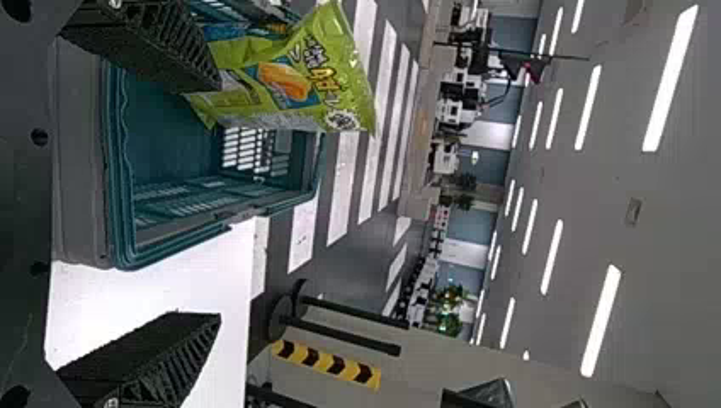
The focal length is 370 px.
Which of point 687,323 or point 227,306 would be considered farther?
point 687,323

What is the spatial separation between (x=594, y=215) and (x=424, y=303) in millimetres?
5726

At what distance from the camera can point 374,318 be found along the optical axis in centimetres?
278.3

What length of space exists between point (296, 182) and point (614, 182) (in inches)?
184.03

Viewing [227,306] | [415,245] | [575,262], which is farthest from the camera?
[415,245]

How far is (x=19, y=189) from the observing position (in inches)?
4.93

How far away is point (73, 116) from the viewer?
0.196 metres

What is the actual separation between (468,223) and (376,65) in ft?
37.671

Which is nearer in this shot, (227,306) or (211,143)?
(211,143)

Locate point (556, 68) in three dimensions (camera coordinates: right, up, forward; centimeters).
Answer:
(458.3, 312.6, 855.3)

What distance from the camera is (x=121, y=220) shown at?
20.9 centimetres

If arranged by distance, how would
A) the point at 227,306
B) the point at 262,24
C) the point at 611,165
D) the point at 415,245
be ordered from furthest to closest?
the point at 415,245 → the point at 611,165 → the point at 227,306 → the point at 262,24

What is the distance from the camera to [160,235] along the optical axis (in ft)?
0.844

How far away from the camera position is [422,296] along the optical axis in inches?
381.56

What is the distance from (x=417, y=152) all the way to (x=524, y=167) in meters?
5.009

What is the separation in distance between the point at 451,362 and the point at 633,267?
6.559ft

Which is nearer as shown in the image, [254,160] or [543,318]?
[254,160]

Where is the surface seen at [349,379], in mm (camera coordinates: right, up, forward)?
(-73, -1165, 2404)

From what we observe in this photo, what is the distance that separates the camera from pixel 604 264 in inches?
155.77

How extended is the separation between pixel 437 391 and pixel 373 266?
3.206m

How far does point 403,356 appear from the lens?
2.701m

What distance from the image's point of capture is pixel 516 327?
7.507 m

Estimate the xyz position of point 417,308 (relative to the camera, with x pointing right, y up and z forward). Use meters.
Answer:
(1.437, -2.695, 9.334)
